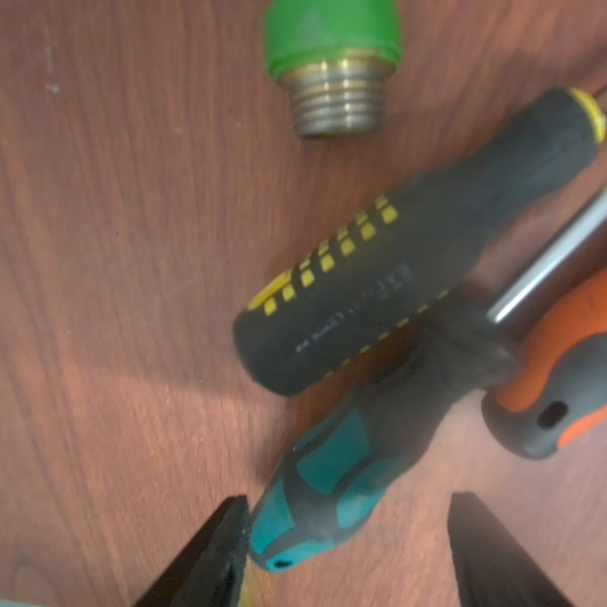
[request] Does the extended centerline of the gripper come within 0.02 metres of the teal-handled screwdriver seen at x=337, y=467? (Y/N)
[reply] Y
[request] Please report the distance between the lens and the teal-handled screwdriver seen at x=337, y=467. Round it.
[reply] 0.10 metres
